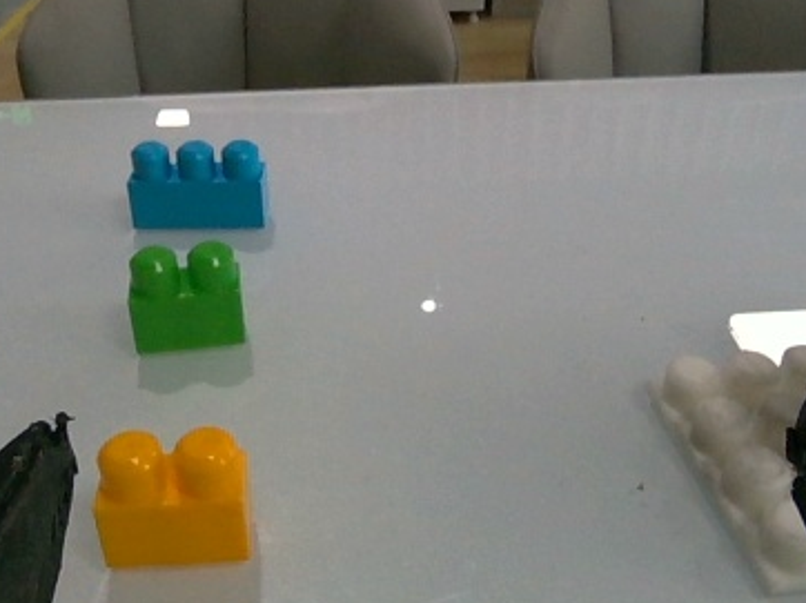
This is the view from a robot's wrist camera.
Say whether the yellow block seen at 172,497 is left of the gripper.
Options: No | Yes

Yes

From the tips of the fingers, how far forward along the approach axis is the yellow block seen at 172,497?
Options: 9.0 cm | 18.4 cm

18.4 cm

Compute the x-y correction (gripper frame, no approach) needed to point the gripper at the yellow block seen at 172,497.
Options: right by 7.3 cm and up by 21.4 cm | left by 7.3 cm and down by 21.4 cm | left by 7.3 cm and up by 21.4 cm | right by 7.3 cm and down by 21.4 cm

left by 7.3 cm and down by 21.4 cm

